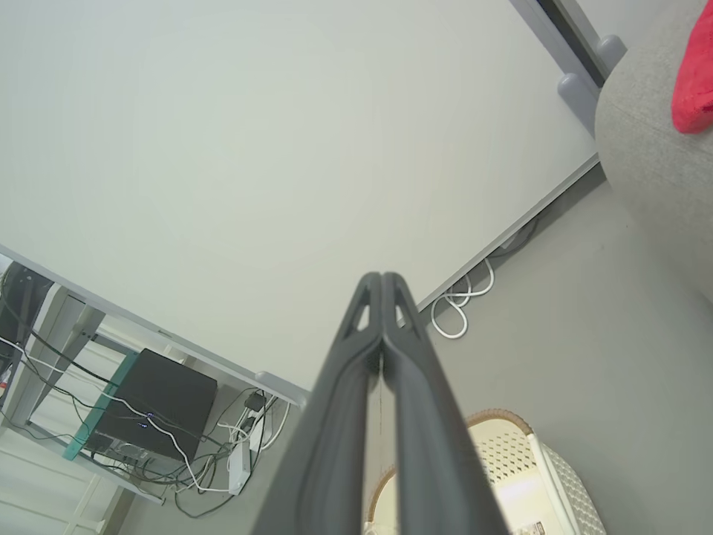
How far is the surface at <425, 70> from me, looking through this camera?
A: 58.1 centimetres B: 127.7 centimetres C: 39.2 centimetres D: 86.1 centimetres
A
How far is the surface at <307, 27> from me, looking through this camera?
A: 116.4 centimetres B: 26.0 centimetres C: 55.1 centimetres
C
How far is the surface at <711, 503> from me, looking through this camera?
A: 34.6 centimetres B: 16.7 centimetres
A
